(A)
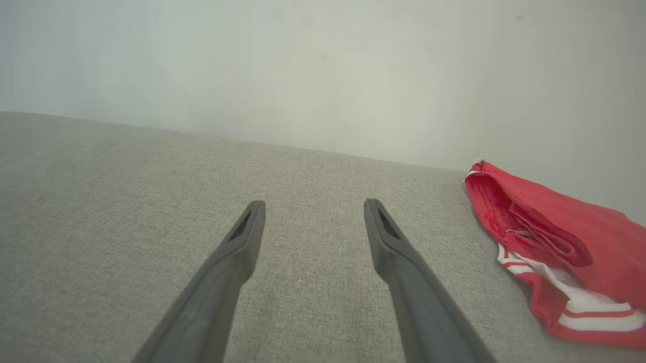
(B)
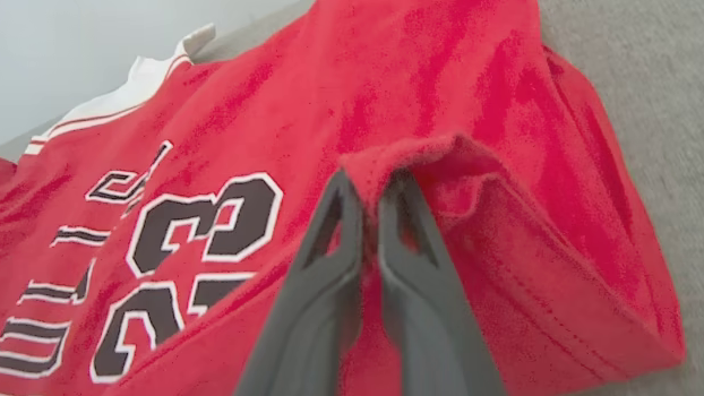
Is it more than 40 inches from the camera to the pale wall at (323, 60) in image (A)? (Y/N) N
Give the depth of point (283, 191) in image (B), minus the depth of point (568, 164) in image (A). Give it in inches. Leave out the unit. -8.7
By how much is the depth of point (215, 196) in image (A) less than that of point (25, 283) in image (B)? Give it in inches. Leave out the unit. 3.1
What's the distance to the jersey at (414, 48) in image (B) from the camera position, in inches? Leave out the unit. 9.1
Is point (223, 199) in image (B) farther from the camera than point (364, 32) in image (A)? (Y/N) N
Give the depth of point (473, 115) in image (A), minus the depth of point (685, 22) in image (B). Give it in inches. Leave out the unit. 9.8
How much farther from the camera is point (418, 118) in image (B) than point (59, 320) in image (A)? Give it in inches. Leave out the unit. 3.2
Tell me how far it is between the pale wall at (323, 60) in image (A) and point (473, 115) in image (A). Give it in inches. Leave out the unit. 11.5
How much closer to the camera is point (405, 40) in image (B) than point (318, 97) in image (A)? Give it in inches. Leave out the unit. 9.5
